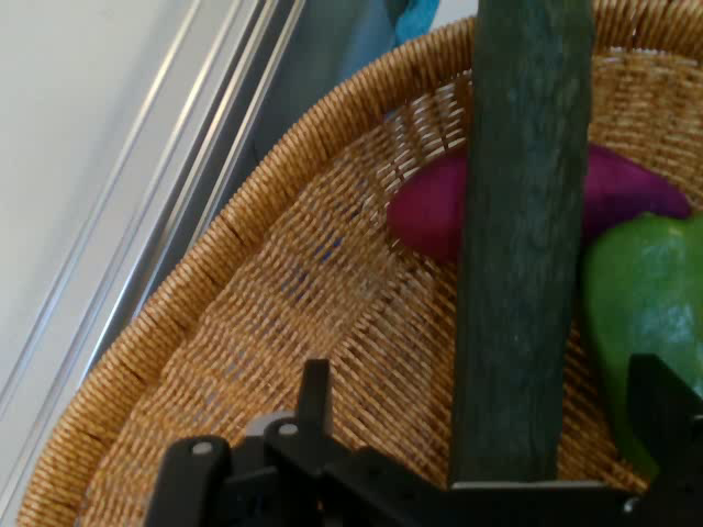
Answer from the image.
**What's the depth of the spot at pixel (339, 179) in this frame?
A: 6.2 in B: 3.6 in C: 10.8 in**
C

**Compute the depth of the spot at pixel (291, 390) in camera coordinates.
A: 11.0 in B: 24.1 in**
A

**Let me know the depth of the spot at pixel (365, 206).
A: 2.4 in B: 5.1 in C: 1.1 in D: 11.1 in**
D

**Determine whether the spot at pixel (43, 473) is located at a distance greater than 4 in from the camera.
A: Yes B: No**
A

**How far does the spot at pixel (562, 286) lie from the point of view of this shot?
A: 1.4 in B: 2.6 in C: 8.5 in D: 4.7 in**
C

**Let me know the depth of the spot at pixel (661, 293).
A: 8.3 in B: 16.1 in C: 4.3 in**
A

**What distance separates the spot at pixel (43, 473) from the spot at pixel (291, 390)?
A: 12.5 in B: 6.9 in C: 2.1 in D: 3.8 in**
D

